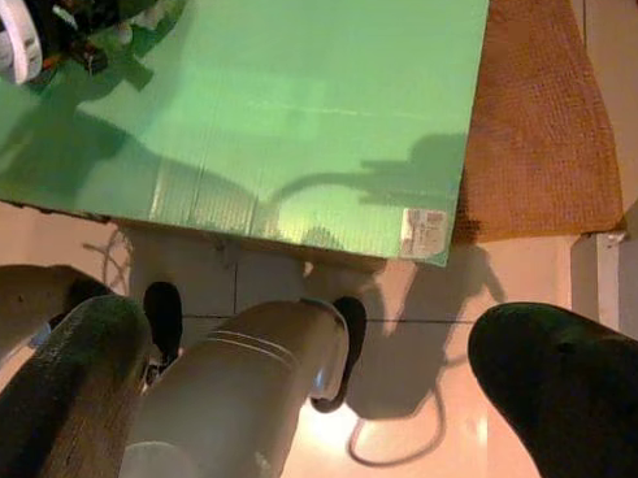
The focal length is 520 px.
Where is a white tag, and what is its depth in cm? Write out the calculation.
Location: (422, 226)
Edge pixels: (422, 259), (426, 210)
Span in pixels = √((426 − 422)² + (259 − 210)²) = 49 px
True span ≈ 2.9 cm
Depth = focal length × true span / span in pixels = 520 × 2.9 / 49 = 30.8 cm
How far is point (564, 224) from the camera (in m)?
0.71
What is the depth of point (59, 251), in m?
0.85
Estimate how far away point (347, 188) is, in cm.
31.8
